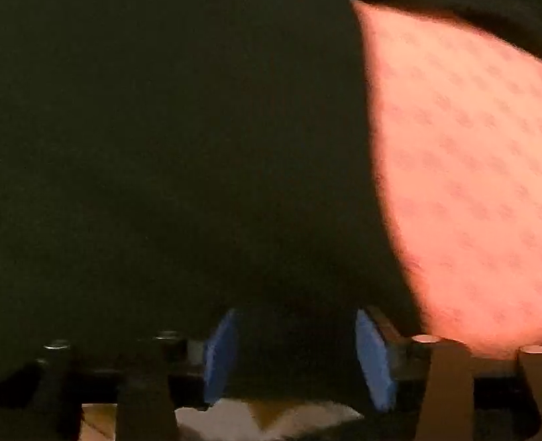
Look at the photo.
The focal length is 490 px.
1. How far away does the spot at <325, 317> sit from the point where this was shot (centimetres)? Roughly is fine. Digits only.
22
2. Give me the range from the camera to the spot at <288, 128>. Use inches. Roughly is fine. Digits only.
10
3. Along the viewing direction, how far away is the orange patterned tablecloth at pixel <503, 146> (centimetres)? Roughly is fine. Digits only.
28
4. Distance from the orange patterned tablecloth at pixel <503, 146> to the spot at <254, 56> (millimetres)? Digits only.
157
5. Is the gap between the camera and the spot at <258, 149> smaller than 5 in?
no
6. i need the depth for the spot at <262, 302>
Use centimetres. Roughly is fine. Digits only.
22
